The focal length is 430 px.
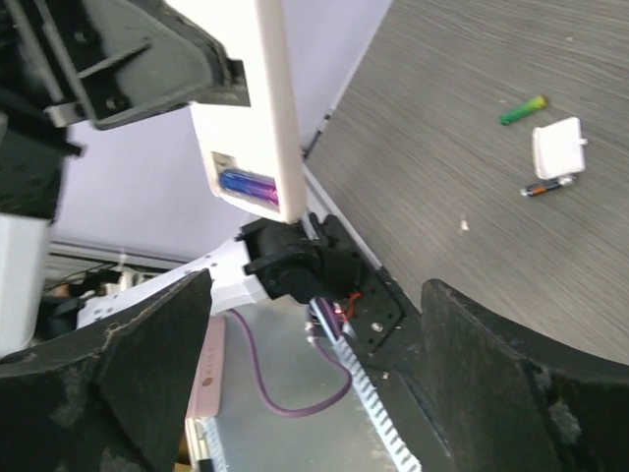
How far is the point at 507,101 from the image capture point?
408mm

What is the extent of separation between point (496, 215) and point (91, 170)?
577mm

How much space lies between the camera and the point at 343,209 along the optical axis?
58.8 cm

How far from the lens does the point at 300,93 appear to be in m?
0.701

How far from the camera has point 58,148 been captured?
0.921 ft

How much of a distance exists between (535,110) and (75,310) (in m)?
0.501

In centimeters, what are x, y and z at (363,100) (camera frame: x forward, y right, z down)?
(59.9, 6.9, -19.1)

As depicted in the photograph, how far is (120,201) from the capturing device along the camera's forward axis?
69.7 centimetres

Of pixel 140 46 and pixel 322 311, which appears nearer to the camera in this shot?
pixel 140 46

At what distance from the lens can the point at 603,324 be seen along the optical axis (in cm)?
30.6

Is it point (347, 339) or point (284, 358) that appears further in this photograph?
point (284, 358)

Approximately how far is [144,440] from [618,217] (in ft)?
1.142

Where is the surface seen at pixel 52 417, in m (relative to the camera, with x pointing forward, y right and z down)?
(0.063, -0.039, 0.027)

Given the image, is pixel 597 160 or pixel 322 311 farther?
pixel 322 311

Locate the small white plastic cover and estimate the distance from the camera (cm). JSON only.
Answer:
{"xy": [559, 147], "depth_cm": 35.5}

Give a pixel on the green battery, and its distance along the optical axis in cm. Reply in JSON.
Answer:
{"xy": [523, 109], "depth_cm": 38.3}

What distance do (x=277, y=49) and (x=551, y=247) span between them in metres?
0.300

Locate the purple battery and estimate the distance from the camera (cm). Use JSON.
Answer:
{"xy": [246, 184], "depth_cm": 18.4}

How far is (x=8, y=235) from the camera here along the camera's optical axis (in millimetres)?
314

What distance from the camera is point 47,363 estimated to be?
0.229 ft
